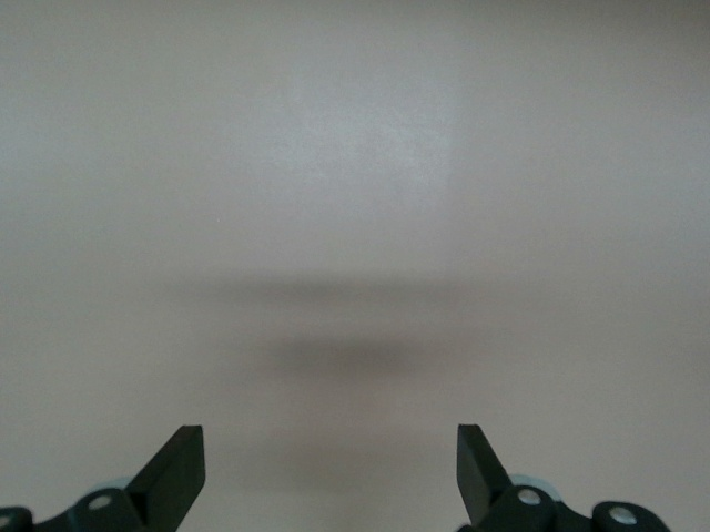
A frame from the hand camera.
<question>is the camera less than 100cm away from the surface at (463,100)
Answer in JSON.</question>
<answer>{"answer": true}</answer>
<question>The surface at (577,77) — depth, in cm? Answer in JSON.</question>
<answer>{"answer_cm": 48.8}</answer>
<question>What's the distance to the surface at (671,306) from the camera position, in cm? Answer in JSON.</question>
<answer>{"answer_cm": 53.2}</answer>
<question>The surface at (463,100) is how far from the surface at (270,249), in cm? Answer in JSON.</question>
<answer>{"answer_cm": 28.5}</answer>
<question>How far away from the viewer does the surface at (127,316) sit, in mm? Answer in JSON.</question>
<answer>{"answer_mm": 529}</answer>
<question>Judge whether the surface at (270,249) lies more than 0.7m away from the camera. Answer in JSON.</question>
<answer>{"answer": false}</answer>
